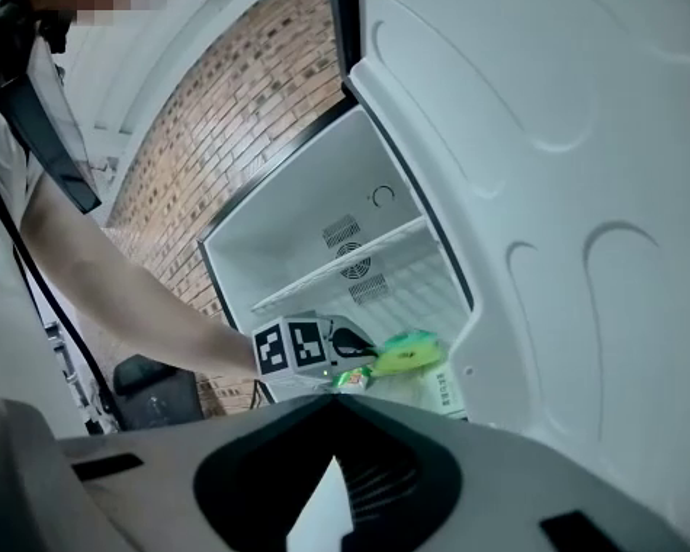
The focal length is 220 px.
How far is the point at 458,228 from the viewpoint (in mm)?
151

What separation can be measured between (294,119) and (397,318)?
70.1cm

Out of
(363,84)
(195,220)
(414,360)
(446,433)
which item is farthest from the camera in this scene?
(195,220)

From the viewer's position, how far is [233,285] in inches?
15.74

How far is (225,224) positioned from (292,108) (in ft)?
1.787

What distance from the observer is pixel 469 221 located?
0.485ft

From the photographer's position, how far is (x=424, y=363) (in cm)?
34.9

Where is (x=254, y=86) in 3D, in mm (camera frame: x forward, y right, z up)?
(680, -344, 736)

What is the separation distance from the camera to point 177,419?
0.847m

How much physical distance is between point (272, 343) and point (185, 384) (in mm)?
1140

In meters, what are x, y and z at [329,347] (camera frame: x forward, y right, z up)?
(0.288, -0.021, -0.096)

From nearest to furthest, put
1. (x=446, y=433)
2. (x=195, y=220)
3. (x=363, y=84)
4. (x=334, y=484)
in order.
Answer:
(x=446, y=433), (x=363, y=84), (x=334, y=484), (x=195, y=220)

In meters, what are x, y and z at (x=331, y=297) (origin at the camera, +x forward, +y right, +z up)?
(0.531, -0.031, -0.051)

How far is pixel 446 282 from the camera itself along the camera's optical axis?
41.6cm

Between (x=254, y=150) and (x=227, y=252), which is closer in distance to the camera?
(x=227, y=252)

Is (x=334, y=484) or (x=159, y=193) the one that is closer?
(x=334, y=484)

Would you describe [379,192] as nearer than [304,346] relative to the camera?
No

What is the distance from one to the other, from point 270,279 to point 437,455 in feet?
1.542

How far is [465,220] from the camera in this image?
14.9 centimetres

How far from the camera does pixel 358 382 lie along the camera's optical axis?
405 mm

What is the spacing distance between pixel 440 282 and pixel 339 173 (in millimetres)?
282

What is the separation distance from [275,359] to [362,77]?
29.1 cm

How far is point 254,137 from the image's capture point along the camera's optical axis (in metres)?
0.717
